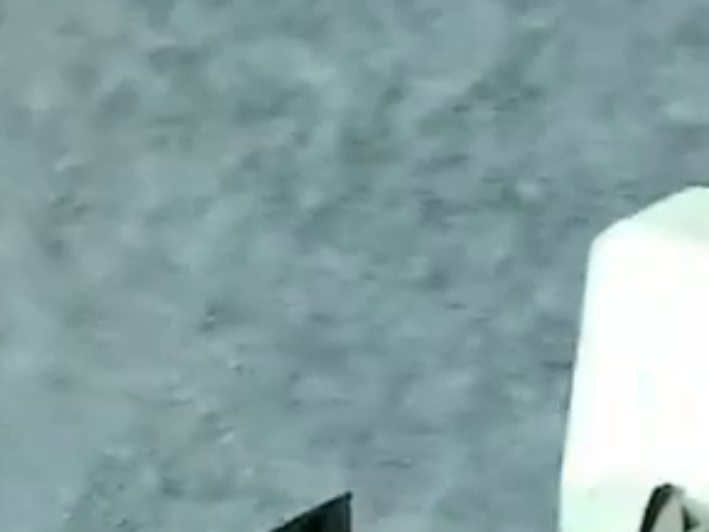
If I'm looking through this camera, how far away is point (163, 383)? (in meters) 0.150
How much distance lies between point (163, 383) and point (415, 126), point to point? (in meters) 0.049
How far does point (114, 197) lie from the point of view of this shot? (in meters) 0.143
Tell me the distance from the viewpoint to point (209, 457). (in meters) 0.153
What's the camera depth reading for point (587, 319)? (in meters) 0.141
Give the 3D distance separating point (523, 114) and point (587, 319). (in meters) 0.028
